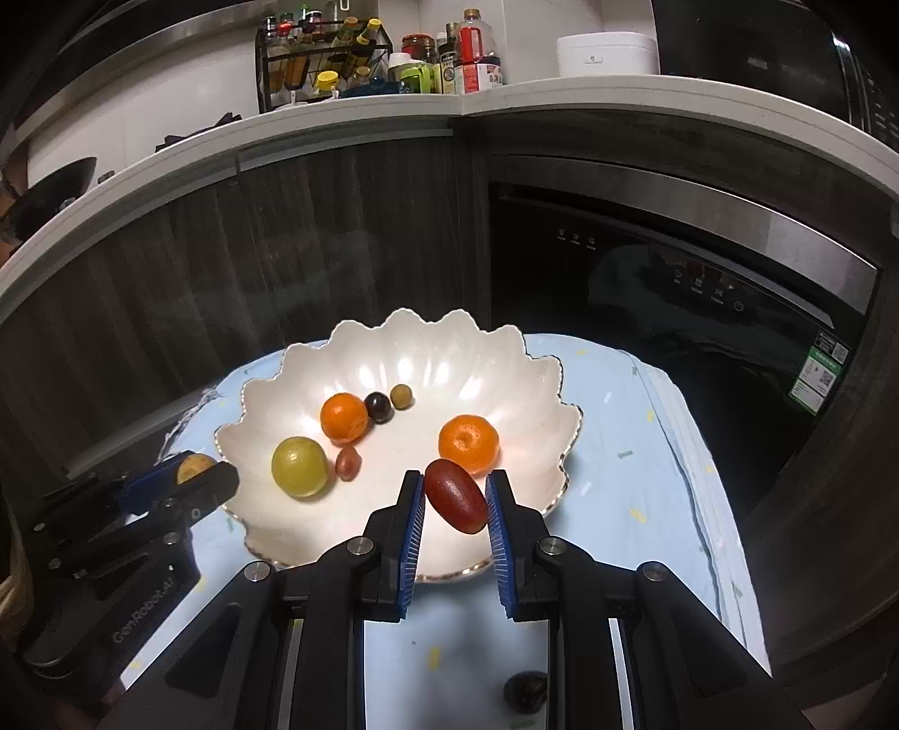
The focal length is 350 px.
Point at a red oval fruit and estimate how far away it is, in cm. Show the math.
Pixel: (450, 490)
Edges: (437, 512), (474, 480)
Span in the image = √((474 - 437)² + (512 - 480)²) = 49 px
Real span ≈ 1.6 cm
Depth = focal length · real span / span in the image = 350 · 1.6 / 49 = 11.4 cm
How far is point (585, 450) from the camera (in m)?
0.28
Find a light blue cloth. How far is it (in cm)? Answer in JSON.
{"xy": [644, 495], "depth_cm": 23.7}
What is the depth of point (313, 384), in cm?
33.1
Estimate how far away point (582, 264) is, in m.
0.45
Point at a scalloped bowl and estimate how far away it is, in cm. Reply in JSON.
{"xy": [457, 368], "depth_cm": 34.0}
